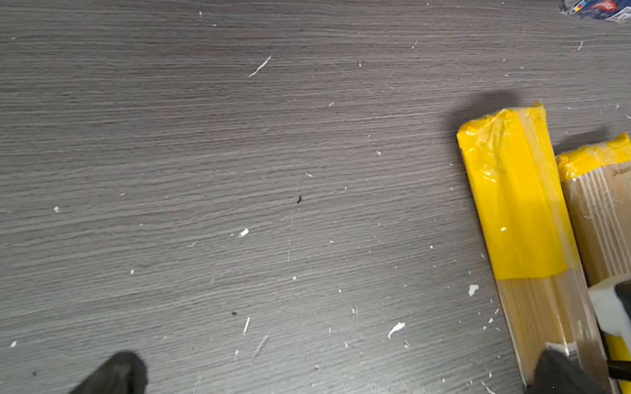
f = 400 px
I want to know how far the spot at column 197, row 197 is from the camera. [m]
0.284 m, roughly.
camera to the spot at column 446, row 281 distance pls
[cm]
About 33.5 cm from the camera.
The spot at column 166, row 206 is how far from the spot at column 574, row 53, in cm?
42.3 cm
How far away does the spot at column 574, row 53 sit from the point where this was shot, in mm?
That's 406 mm.
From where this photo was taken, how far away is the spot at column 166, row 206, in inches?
Around 10.9 in.
